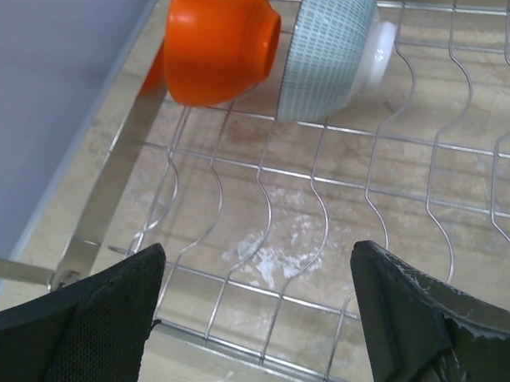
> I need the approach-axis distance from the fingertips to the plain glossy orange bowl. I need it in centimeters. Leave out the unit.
12.7
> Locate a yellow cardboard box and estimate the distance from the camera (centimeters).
Not in view.
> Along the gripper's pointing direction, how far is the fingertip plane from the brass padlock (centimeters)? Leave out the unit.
Can't see any brass padlock.
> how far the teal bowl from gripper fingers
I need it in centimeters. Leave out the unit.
11.2
